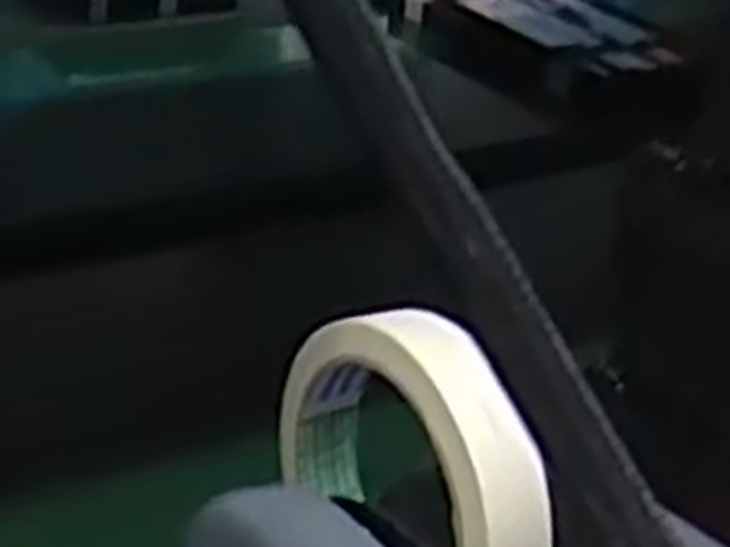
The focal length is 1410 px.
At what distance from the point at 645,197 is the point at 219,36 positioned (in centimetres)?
70.8

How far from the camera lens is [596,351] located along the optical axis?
1.677 feet

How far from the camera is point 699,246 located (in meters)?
0.464

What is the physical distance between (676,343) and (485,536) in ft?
0.504

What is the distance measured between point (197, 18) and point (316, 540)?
830 millimetres

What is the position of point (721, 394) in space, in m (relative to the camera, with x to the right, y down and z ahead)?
(0.116, 0.039, 0.465)

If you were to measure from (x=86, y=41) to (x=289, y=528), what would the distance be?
0.802 m

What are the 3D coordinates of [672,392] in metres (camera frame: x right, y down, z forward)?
(0.103, 0.040, 0.480)

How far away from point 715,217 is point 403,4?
0.835 m

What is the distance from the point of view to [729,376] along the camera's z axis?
462 millimetres

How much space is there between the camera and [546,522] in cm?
35.4

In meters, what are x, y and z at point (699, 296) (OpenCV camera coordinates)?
(0.109, 0.008, 0.467)

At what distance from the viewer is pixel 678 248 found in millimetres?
471

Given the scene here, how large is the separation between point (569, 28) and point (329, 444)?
0.859 m

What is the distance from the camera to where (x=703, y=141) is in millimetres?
457

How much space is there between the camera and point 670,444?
48.2 cm

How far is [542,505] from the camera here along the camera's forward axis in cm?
35.4

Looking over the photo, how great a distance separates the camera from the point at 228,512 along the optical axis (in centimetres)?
37.6
